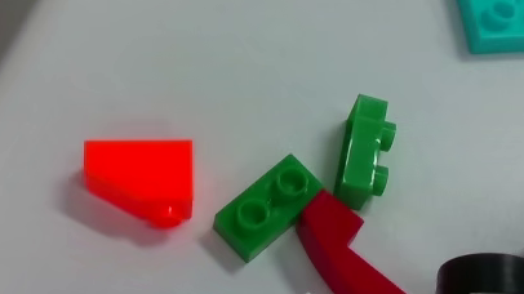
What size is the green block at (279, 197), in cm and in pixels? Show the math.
True size ≈ 3.1 cm
Endpoints: (227, 242), (309, 172)
Size in the image = √((309 − 227)² + (242 − 172)²) = 108 px
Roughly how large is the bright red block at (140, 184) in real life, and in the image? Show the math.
True size ≈ 3.2 cm
Endpoints: (85, 184), (191, 184)
Size in the image = 191 − 85 = 106 px
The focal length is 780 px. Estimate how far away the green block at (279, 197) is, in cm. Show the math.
Distance = focal length × true size ÷ size in the image = 780 × 3.1 ÷ 108 = 22.4 cm
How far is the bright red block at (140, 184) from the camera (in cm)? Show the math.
Distance = focal length × true size ÷ size in the image = 780 × 3.2 ÷ 106 = 23.5 cm
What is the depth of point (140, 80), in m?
0.257
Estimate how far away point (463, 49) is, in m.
0.270
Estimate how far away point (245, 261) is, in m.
0.230
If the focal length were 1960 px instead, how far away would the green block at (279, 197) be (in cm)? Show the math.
Distance = focal length × true size ÷ size in the image = 1960 × 3.1 ÷ 108 = 56.3 cm
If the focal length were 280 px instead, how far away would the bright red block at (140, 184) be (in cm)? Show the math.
Distance = focal length × true size ÷ size in the image = 280 × 3.2 ÷ 106 = 8.5 cm
